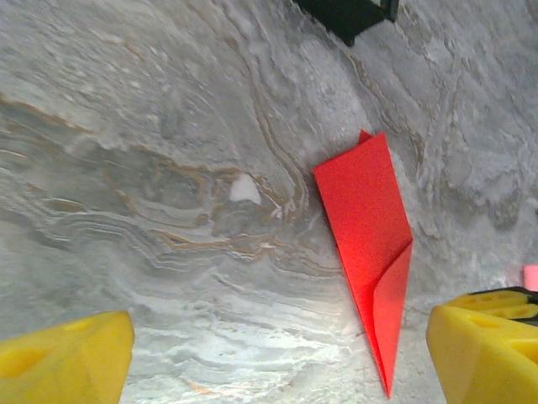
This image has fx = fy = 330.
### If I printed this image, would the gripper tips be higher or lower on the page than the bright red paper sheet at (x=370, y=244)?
lower

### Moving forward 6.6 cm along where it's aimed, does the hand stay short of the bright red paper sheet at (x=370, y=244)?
yes

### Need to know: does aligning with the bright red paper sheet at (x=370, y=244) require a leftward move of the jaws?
no

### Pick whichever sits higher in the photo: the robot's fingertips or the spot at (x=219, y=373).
the robot's fingertips

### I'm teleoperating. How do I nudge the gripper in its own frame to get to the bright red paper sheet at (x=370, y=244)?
7.4 cm to the right, then 7.2 cm down, then 15.5 cm forward

